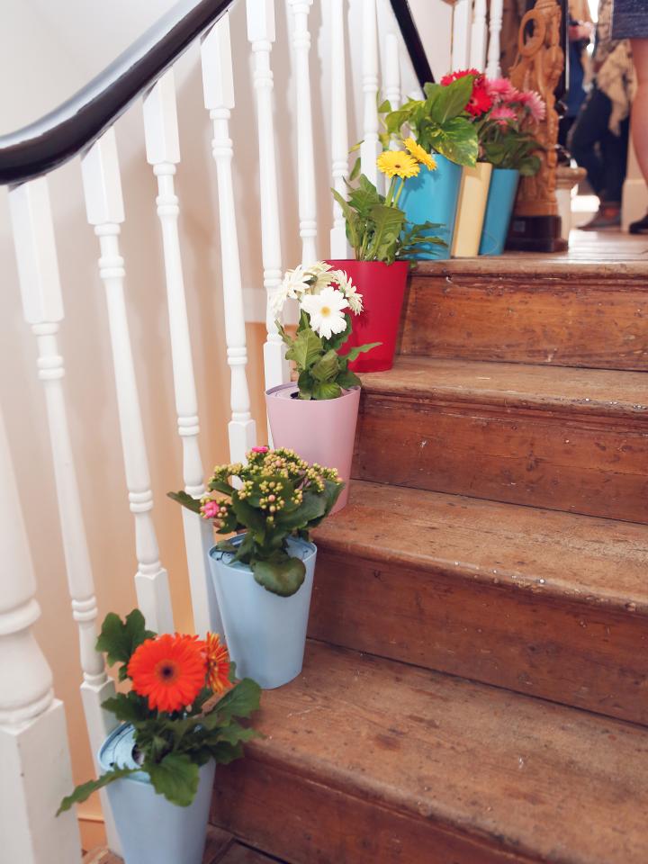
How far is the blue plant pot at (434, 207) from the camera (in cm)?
157.9
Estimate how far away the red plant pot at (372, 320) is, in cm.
137.7
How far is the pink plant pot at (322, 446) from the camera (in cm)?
119.4
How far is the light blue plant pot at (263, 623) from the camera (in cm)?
106.2
